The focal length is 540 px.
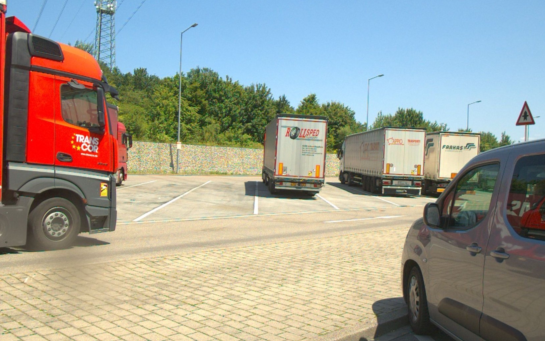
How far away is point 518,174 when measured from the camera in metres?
3.63

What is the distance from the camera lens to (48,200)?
9860 mm

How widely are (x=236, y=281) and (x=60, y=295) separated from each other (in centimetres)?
208

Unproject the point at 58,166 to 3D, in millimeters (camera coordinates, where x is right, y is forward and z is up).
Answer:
(-3966, 9892, 75)

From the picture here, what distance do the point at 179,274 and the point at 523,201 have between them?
4.70m

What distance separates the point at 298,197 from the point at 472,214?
23234mm

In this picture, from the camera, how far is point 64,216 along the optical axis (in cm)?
986

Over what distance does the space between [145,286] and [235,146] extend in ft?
165

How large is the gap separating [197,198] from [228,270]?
1672 cm

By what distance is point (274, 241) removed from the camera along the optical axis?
10.1 meters

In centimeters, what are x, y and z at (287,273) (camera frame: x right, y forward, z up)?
(20, 738, -135)

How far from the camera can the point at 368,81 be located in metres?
69.3

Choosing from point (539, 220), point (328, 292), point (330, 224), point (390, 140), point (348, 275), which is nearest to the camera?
point (539, 220)

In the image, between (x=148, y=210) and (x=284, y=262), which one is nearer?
(x=284, y=262)

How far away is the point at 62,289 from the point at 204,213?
39.7ft

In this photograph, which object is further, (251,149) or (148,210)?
(251,149)

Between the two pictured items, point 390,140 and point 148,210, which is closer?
point 148,210

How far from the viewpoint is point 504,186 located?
3774mm

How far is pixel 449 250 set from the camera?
457 cm

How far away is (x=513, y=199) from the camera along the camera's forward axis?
11.9ft

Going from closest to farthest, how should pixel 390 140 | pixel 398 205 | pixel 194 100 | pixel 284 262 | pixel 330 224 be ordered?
pixel 284 262, pixel 330 224, pixel 398 205, pixel 390 140, pixel 194 100

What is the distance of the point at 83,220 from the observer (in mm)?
10025

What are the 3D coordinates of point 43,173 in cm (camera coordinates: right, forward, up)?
(-399, 928, -5)
